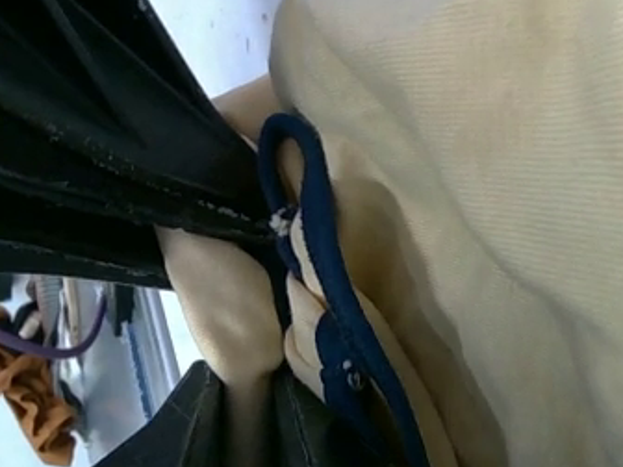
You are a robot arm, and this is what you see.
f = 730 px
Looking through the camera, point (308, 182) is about 11 cm away.
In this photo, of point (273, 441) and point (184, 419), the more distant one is point (273, 441).
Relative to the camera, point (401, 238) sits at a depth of 11 cm.
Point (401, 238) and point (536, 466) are 4 cm apart.
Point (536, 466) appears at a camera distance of 9 cm.
